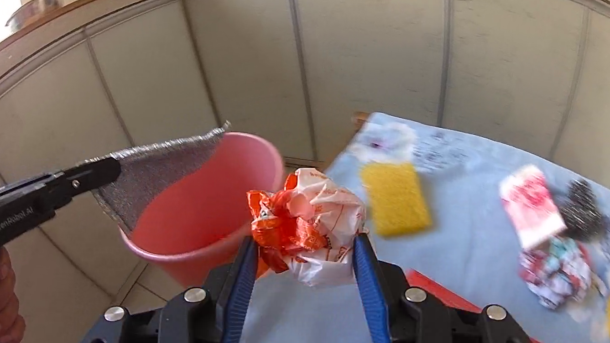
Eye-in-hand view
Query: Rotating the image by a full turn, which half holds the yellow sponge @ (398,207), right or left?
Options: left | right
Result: right
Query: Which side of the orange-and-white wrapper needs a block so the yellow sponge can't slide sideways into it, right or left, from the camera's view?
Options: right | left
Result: right
